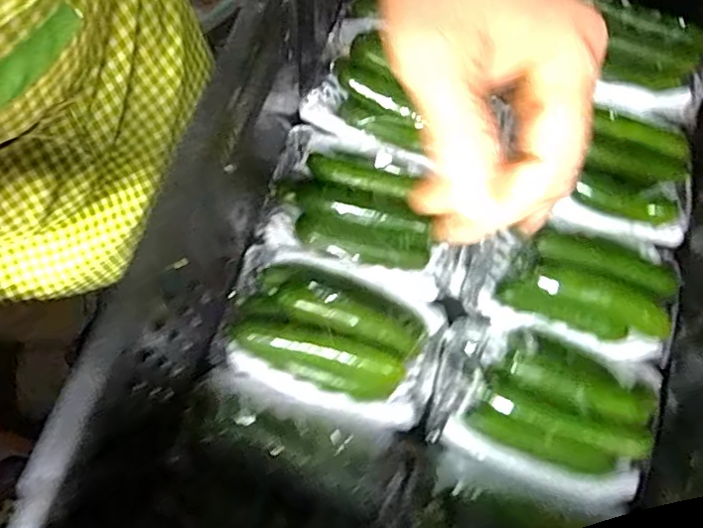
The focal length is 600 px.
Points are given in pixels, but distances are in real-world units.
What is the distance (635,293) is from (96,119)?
42.7cm

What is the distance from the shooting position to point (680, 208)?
0.534 meters

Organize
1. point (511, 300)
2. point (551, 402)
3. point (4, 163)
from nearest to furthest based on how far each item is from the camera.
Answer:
1. point (4, 163)
2. point (551, 402)
3. point (511, 300)

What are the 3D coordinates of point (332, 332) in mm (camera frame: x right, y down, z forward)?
(-15, 53, 454)

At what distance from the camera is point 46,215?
45.6 centimetres

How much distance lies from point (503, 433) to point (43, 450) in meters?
0.323

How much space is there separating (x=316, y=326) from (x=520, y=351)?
15.7 cm

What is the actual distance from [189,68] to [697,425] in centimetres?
46.2

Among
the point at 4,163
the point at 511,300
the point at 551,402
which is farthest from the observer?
the point at 511,300

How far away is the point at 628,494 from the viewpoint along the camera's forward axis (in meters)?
0.458

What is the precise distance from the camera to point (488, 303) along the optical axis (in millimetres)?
505

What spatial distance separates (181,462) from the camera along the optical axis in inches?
17.99

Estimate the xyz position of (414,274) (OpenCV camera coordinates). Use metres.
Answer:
(0.054, 0.009, 0.511)

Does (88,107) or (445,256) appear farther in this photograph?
(445,256)

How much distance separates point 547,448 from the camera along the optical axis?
1.496ft

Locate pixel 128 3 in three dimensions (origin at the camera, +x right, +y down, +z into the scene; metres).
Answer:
(-0.145, -0.169, 0.387)

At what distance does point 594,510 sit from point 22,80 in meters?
0.481

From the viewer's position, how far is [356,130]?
529 mm

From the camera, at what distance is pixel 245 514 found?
1.487 feet

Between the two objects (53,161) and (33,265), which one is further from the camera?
(33,265)

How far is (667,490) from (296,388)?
0.287 metres

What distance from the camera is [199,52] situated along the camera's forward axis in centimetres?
46.6

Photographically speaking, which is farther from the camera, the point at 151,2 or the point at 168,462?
the point at 168,462
